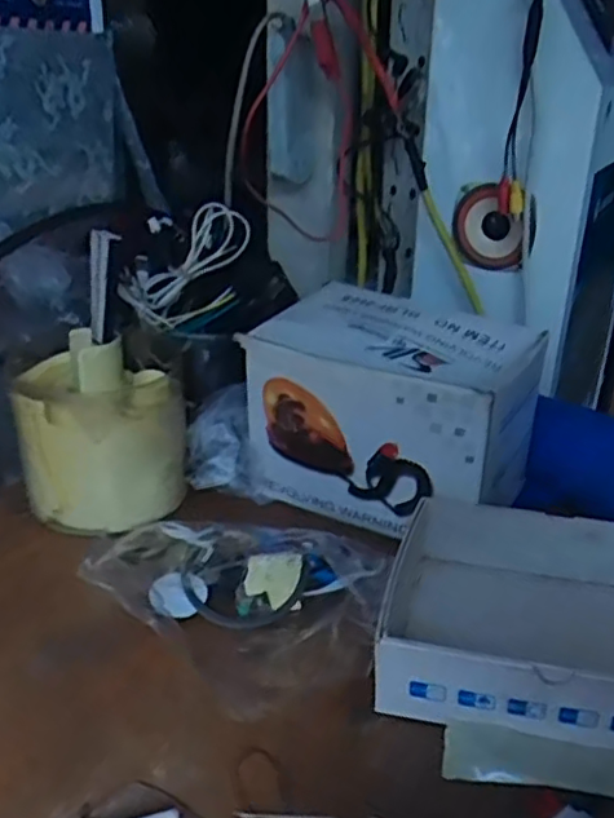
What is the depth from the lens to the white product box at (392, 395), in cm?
61.6
